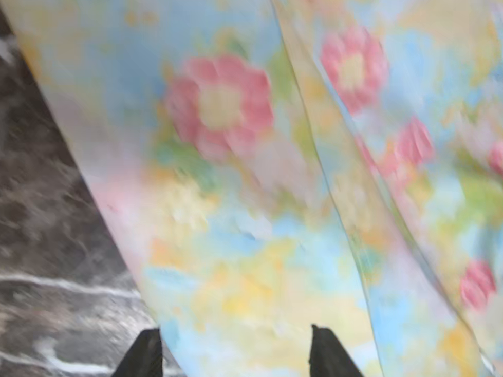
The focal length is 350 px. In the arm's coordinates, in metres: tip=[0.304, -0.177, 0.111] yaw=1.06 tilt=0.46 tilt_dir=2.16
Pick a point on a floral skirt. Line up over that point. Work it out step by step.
Floral skirt: pixel (329, 40)
Where the gripper would land: (199, 248)
Error right in the image ≈ 0.075 m
Error up in the image ≈ 0.103 m
Image right, in the arm's axes = (cos(yaw), sin(yaw)) = (cos(1.06), sin(1.06)) = (0.489, 0.872)
Image up, in the arm's axes = (-sin(yaw), cos(yaw)) = (-0.872, 0.489)
Move = error right × image right + error up × image up = 0.075 × (0.489, 0.872) + 0.103 × (-0.872, 0.489) = (-0.053, 0.116) m
Goal = tip + move = (0.304, -0.177) + (-0.053, 0.116) = (0.251, -0.061) m
Distance to move = √((-0.053)² + 0.116²) = 0.128 m
Lined up to begin with (within 0.02 m)? 0.128 ≥ 0.02, so no
